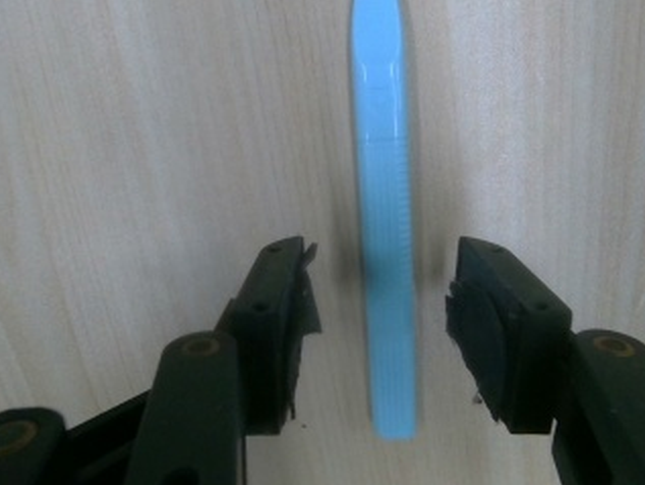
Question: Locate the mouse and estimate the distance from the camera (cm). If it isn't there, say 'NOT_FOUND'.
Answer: NOT_FOUND

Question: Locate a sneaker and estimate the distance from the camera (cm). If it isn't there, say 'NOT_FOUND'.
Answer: NOT_FOUND

Question: Work out how far the blue handle seen at x=385, y=202 is from point x=169, y=68. Report lengths in cm. Number only. If it isn't there, say 'NOT_FOUND'.
Answer: 6.5

Question: What's the distance from my viewpoint to point x=200, y=298 in cm? Number only.
Answer: 13.3

